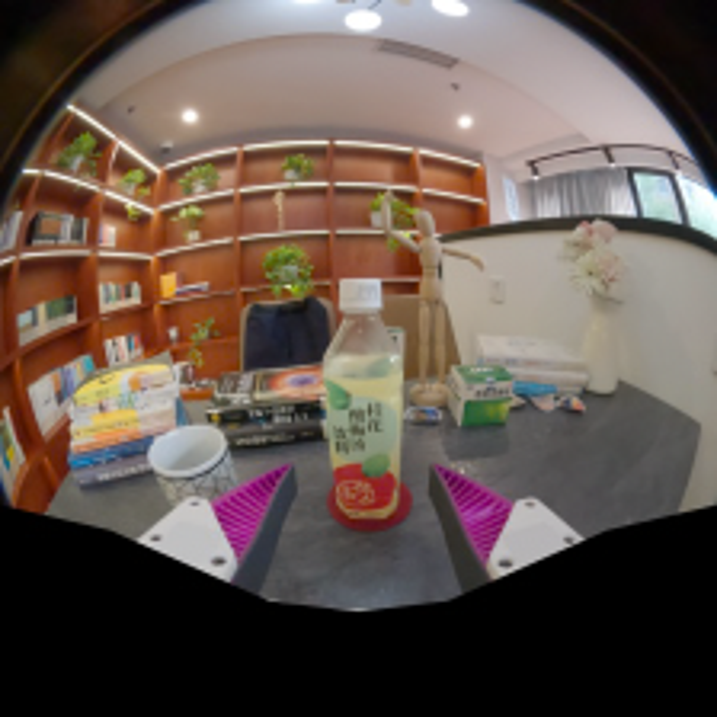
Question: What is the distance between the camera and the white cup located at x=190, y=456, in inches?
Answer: about 8.8 inches

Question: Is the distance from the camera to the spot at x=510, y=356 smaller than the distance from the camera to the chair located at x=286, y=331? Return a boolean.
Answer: true

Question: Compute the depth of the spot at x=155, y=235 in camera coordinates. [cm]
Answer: about 177.9 centimetres

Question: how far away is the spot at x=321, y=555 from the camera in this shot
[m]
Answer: about 0.193 metres

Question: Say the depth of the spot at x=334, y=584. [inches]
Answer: about 6.4 inches

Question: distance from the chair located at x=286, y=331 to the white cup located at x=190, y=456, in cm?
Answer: about 78.8 centimetres

